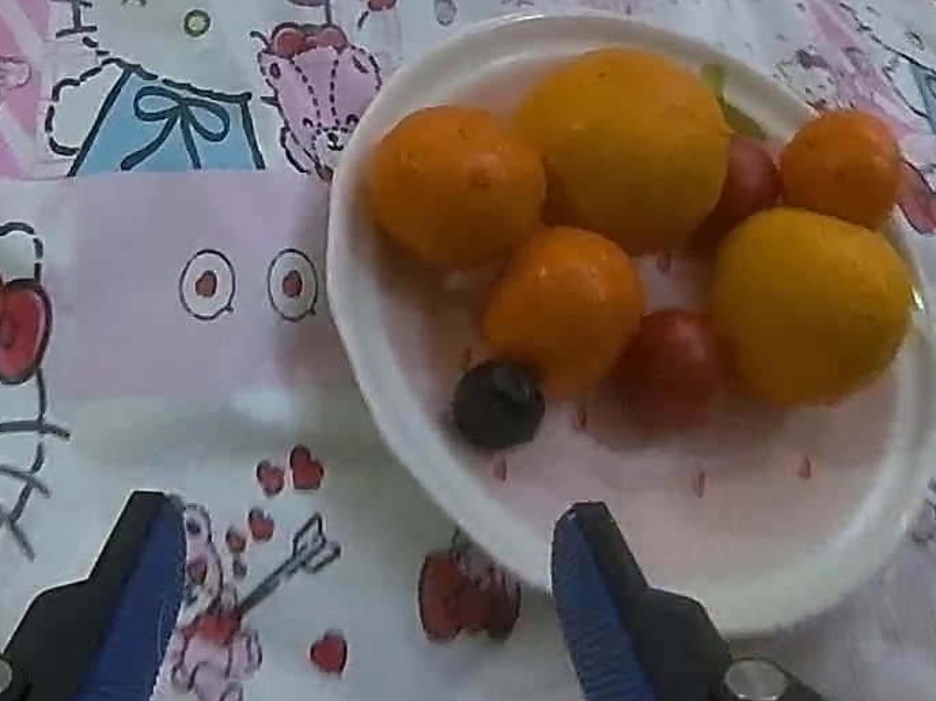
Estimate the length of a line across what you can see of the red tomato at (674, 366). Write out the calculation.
True size ~ 3.3 cm
Edge pixels: (641, 421), (704, 318)
Size in the image = sqrt((704 - 641)**2 + (421 - 318)**2) = 121 px
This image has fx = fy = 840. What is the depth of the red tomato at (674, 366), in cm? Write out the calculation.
Depth = focal length * true size / size in the image = 840 * 3.3 / 121 = 22.9 cm
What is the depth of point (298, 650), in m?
0.18
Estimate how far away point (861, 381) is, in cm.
20.0
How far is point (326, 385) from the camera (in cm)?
20.8
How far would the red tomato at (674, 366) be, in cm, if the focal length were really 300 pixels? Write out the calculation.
Depth = focal length * true size / size in the image = 300 * 3.3 / 121 = 8.2 cm
